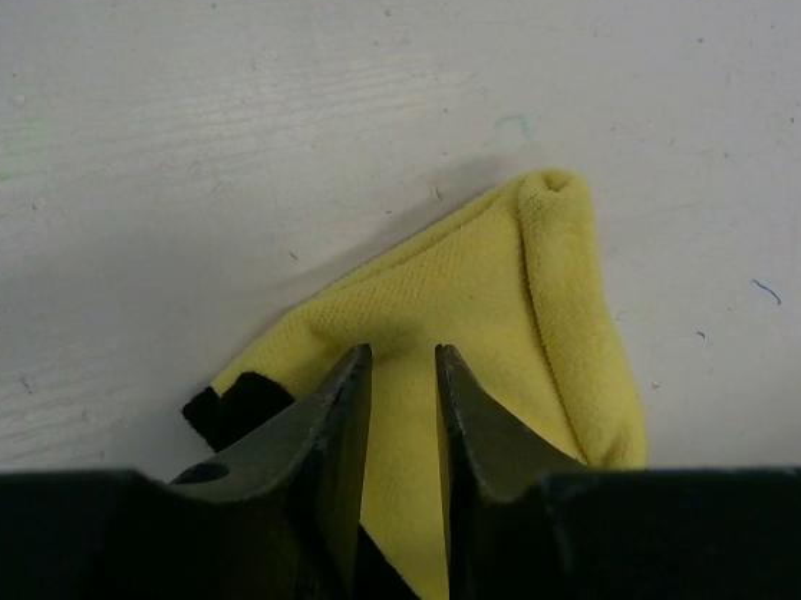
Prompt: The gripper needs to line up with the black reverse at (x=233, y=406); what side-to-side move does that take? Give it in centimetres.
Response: Measured left/right from the fingertips, the black reverse at (x=233, y=406) sits 4.6 cm to the left.

